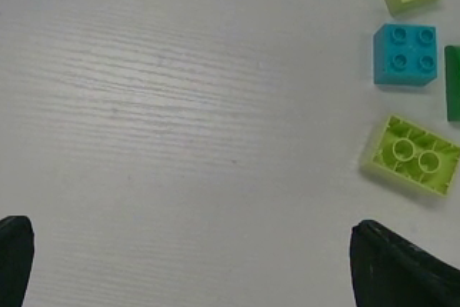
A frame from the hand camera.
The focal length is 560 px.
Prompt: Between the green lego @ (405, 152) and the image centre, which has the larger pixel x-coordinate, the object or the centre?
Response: the object

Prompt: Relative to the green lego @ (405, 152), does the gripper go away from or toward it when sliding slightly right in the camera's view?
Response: toward

